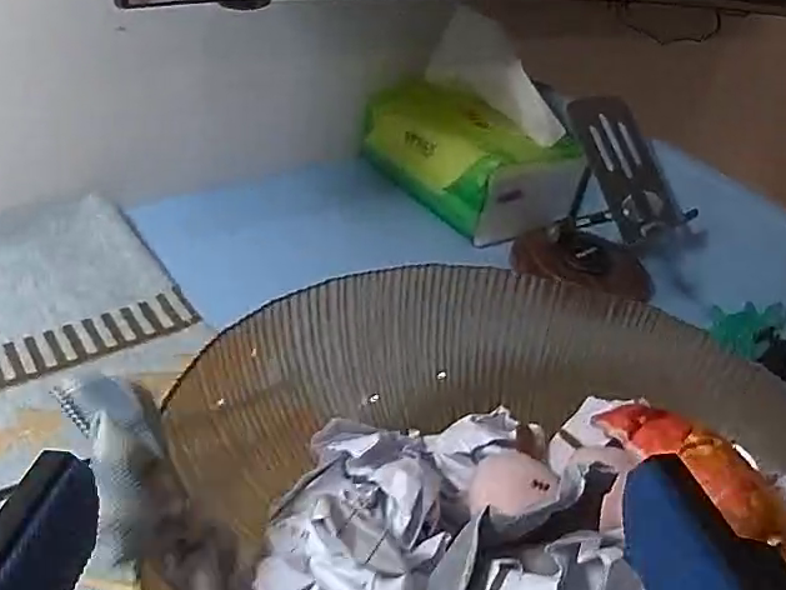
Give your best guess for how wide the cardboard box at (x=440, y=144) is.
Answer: 8.5 centimetres
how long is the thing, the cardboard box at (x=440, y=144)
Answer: 15.5 centimetres
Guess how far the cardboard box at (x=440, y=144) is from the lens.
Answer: 49.0 centimetres
